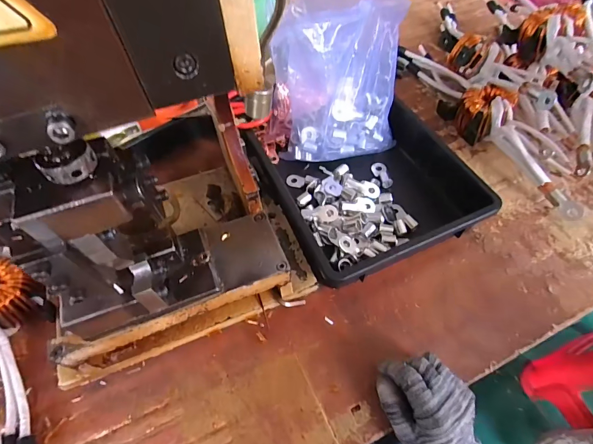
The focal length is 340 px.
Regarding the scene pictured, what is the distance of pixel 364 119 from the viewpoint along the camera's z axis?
0.513m

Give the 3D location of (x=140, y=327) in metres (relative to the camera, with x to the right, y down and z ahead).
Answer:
(-0.151, 0.103, 0.324)

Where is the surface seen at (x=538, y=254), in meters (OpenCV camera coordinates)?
(0.326, 0.044, 0.446)

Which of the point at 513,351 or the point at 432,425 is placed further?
the point at 513,351

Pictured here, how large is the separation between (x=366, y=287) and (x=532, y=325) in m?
0.197

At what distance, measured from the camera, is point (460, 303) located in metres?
0.409

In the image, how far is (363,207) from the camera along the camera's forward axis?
0.470 metres

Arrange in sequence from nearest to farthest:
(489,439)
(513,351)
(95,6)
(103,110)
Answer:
(95,6)
(103,110)
(513,351)
(489,439)

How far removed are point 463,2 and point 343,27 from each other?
0.674 meters

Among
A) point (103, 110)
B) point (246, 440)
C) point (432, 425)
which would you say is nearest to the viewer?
point (103, 110)

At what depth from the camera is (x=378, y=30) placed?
0.445 metres

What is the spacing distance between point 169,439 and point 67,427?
0.110 metres

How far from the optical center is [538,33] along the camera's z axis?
0.556 m

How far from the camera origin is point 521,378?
99.2 centimetres

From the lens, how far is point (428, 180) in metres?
0.512

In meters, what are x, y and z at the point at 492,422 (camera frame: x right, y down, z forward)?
(0.559, 0.573, 0.919)

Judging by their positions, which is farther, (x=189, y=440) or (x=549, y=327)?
(x=549, y=327)

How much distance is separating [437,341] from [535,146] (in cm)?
35.4

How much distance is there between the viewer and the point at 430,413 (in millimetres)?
294

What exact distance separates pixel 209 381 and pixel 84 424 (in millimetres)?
133

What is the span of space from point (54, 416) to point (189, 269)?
0.710 ft

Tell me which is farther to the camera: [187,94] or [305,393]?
[305,393]

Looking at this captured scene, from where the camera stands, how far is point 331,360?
0.373 metres
